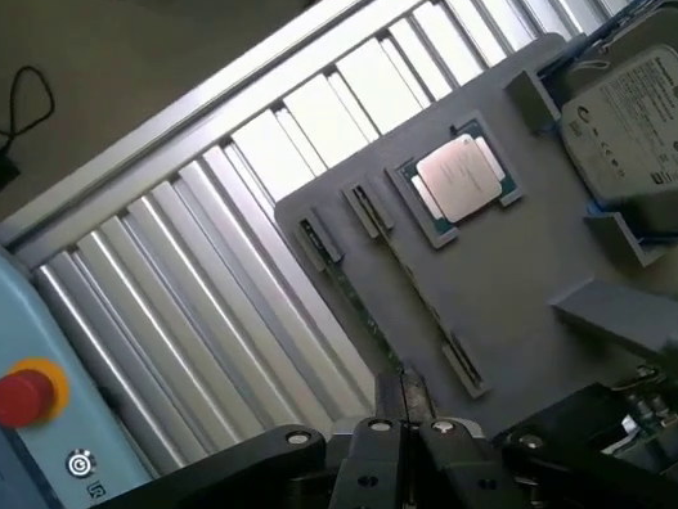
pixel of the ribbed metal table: (205, 267)
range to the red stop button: 28.0 centimeters
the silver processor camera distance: 29.6 centimeters
